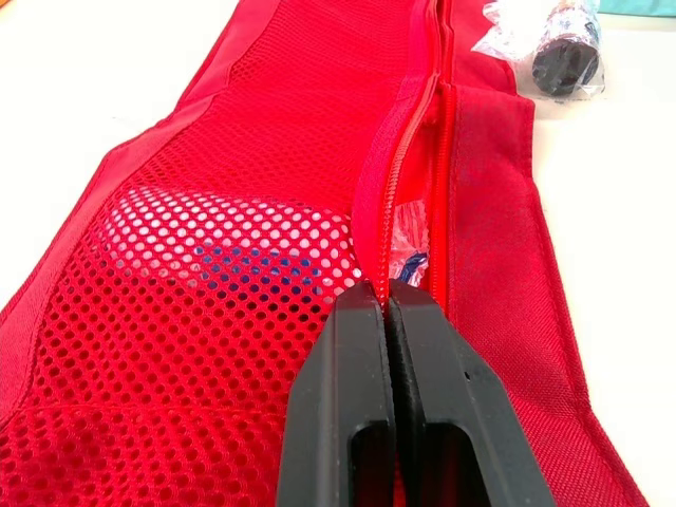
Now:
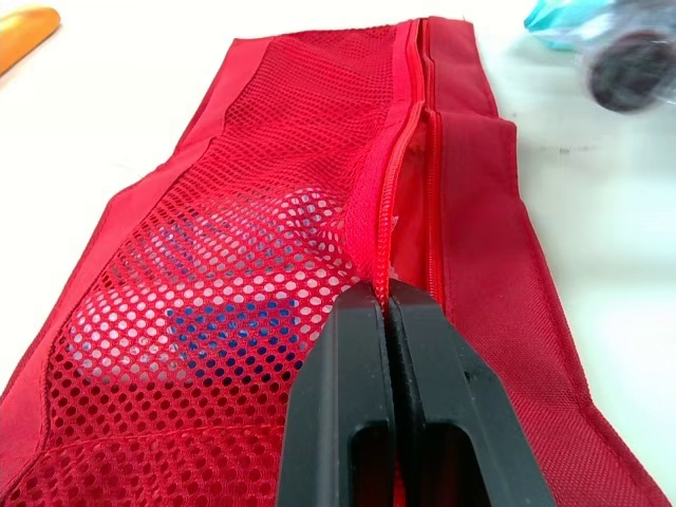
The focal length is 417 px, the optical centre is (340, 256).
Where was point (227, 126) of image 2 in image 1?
[232, 83]
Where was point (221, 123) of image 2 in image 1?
[226, 80]
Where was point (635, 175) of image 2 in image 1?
[648, 150]
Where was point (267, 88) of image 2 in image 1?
[276, 43]
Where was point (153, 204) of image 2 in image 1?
[157, 154]
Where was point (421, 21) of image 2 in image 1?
out of view
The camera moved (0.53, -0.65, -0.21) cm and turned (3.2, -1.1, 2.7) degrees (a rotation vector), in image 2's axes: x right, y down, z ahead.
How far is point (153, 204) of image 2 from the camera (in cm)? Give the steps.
Match in image 1: (157, 154)
Lens distortion: small
Without the rotation = (157, 154) rotated by (-3.2, 1.1, -2.7) degrees = (165, 187)
Parallax in y = 187 - 204 = -17 px
Pixels from centre = 187 - 256 = -69 px
Depth = (focal length × move down - pixels from centre × move ahead) / parallax = (417 × (-0.65) - (-69) × (-0.21)) / (-17) = (-271.05 - 14.49) / (-17) = -285.54 / (-17) = 16.8 cm
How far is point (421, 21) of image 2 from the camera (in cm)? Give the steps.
Match in image 1: out of view, so can't triangulate
Estimated depth ≈ 24.1 cm
